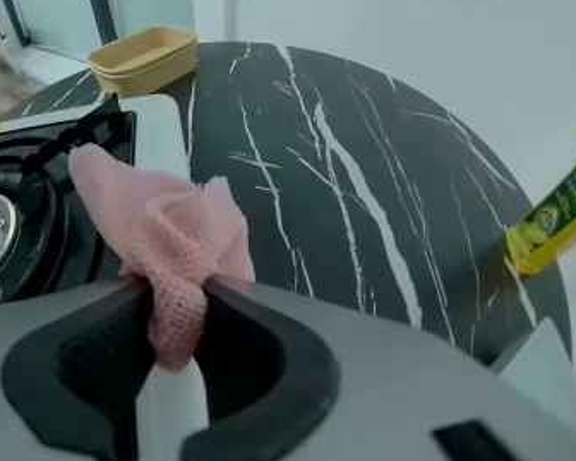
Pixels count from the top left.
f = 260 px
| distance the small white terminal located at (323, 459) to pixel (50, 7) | can't see any small white terminal |
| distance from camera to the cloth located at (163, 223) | 9 centimeters |
